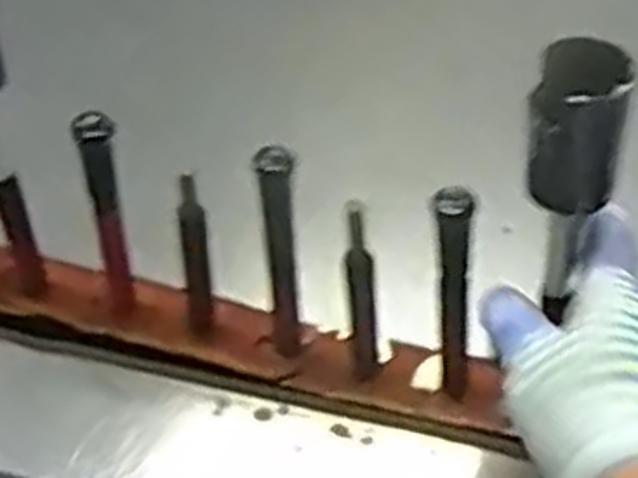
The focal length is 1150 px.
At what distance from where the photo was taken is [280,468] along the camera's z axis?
63.3cm

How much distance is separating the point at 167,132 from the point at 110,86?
0.08 meters

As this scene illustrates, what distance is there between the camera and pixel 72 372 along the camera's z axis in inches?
26.67

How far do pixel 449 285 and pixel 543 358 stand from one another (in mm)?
119

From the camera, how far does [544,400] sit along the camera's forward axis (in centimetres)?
45.6

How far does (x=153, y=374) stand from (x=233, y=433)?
63 millimetres

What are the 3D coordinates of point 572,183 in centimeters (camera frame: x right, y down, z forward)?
(10.7, -2.3, 48.9)

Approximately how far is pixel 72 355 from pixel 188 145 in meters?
0.56

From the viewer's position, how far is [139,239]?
1224 mm

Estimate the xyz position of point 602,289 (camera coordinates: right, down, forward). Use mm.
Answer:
(119, 21, 485)

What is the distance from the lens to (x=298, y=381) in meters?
0.66

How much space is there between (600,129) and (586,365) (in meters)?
0.10

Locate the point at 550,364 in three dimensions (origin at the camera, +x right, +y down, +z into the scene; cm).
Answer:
(9.3, 5.1, 46.4)

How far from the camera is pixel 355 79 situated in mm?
1192

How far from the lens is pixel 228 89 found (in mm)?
1199

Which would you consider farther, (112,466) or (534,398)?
(112,466)

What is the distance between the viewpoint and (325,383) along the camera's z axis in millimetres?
652

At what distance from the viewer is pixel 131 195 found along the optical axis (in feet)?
3.99
